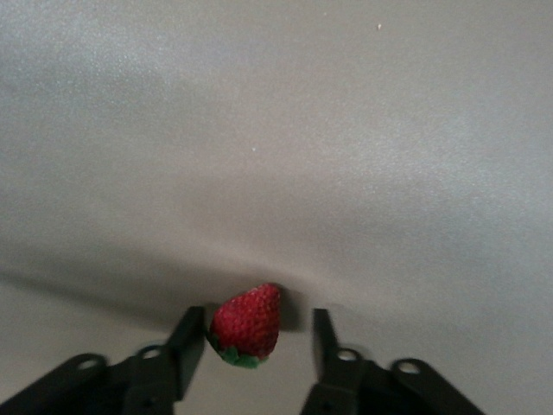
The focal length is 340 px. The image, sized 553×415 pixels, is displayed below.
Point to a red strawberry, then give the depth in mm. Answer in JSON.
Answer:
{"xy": [248, 324], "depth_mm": 140}

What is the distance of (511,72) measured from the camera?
0.147 metres

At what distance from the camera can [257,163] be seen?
147 mm

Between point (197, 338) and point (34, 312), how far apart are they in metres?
0.078

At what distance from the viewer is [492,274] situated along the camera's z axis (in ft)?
0.549

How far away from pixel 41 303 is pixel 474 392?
0.226 meters

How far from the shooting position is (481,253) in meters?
0.165

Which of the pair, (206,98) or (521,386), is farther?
(521,386)

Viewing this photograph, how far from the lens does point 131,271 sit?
154 mm

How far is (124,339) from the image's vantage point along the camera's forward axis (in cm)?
16.1

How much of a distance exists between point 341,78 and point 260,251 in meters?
0.084

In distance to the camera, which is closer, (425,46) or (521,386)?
(425,46)

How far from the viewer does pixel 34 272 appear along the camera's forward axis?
0.494ft

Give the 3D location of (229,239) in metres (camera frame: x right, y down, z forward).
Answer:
(-0.023, 0.013, 0.154)

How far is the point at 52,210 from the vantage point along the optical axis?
0.145 metres

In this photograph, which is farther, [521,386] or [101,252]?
[521,386]

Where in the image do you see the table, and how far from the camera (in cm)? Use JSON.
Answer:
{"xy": [276, 130], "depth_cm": 14.5}

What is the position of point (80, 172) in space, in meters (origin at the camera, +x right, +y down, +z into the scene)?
(-0.085, -0.017, 0.143)

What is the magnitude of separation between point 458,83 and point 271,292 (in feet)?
0.407
